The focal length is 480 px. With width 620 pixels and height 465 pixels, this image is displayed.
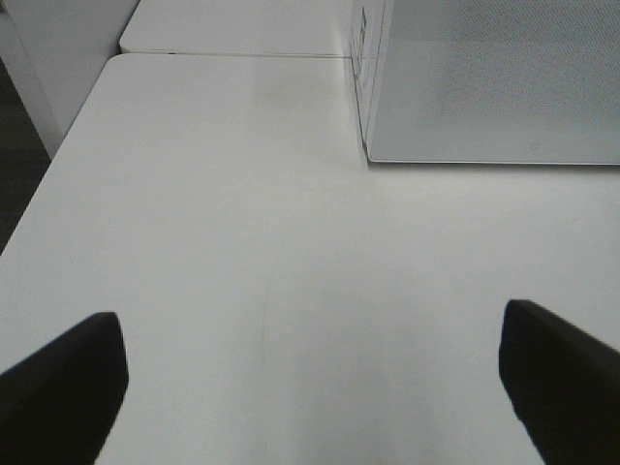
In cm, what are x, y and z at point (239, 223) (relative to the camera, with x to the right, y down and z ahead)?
(-6.8, 1.2, 47.5)

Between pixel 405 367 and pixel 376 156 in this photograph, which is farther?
pixel 376 156

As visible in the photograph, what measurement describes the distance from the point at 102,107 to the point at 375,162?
0.347 metres

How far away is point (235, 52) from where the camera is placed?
0.695 m

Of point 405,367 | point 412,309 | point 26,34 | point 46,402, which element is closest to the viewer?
point 46,402

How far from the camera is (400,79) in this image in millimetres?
440

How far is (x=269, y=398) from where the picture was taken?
357 millimetres

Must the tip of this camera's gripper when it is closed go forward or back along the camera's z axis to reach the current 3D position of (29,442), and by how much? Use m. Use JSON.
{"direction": "back", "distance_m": 0.039}

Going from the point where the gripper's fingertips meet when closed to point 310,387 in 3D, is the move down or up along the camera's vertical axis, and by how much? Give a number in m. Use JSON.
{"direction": "down", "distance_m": 0.102}

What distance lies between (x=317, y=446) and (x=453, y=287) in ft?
0.599

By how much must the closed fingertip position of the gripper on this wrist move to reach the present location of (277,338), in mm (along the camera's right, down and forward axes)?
(-25, 72, 270)

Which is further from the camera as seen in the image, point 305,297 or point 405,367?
point 305,297

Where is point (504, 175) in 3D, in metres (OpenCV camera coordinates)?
(0.216, -0.039, 0.529)

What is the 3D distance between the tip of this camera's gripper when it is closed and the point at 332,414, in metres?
0.257

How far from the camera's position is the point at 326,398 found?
35.8cm

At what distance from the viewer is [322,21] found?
0.766 m

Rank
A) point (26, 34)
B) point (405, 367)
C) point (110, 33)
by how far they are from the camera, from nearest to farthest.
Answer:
1. point (405, 367)
2. point (26, 34)
3. point (110, 33)

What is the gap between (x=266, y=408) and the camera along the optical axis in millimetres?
352

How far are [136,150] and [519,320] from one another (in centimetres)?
50.8

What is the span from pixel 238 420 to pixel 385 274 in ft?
0.580

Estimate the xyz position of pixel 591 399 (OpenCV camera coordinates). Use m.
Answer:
(0.051, 0.034, 0.086)

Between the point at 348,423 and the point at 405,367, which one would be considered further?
the point at 405,367

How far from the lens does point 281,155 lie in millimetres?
546

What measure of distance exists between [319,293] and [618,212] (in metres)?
0.324

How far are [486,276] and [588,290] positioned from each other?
88mm

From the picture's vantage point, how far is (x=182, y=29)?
29.08 inches

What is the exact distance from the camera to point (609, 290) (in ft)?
1.410
